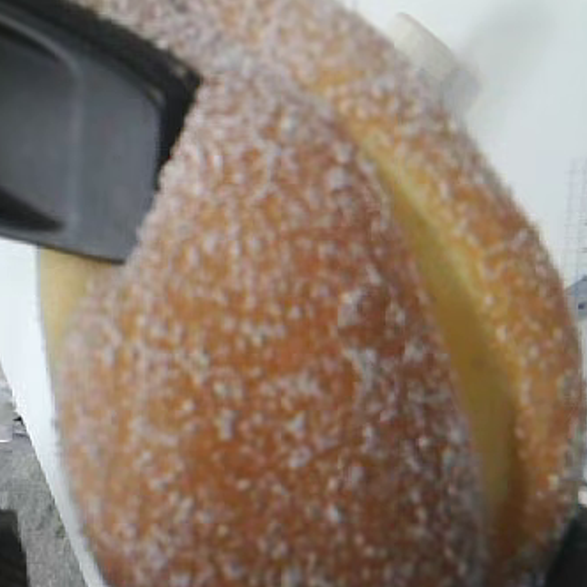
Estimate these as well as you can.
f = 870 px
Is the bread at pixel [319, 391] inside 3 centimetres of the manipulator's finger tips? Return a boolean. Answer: False
